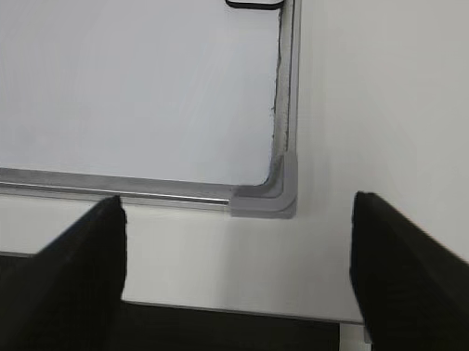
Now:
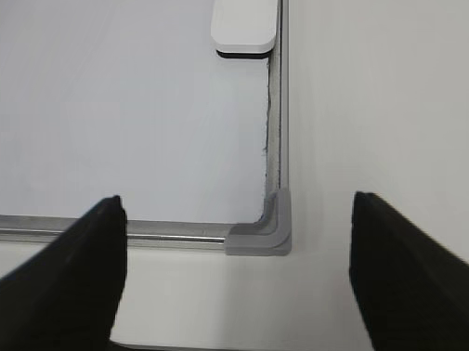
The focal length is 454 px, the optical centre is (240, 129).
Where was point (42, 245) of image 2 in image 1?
[43, 199]
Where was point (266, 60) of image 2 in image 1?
[277, 12]
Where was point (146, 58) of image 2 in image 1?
[150, 4]
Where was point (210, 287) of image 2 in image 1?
[212, 247]
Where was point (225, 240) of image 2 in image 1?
[229, 202]
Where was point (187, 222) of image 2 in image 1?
[190, 181]
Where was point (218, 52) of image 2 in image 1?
[227, 1]
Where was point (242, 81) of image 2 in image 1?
[252, 33]
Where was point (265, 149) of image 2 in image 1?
[273, 109]
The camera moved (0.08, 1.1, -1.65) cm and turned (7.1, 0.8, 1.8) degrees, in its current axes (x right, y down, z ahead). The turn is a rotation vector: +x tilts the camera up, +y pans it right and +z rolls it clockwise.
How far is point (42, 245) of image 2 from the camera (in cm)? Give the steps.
In image 1: (43, 199)
Lens distortion: small
Without the rotation = (43, 199) rotated by (-7.1, -0.8, -1.8) degrees = (33, 265)
Parallax in y = 265 - 245 = 20 px
Pixels from centre = 265 - 129 = 136 px
Depth = (focal length * move down - pixels from centre * move ahead) / parallax = (454 * 1.1 - 136 * (-1.65)) / 20 = (499.4 - (-224.4)) / 20 = 723.8 / 20 = 36.2 cm
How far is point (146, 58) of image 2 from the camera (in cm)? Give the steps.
In image 1: (150, 4)
Lens distortion: small
Without the rotation = (150, 4) rotated by (-7.1, -0.8, -1.8) degrees = (143, 65)
Parallax in y = 65 - 58 = 7 px, too small to triangulate
Depth: about 45.7 cm
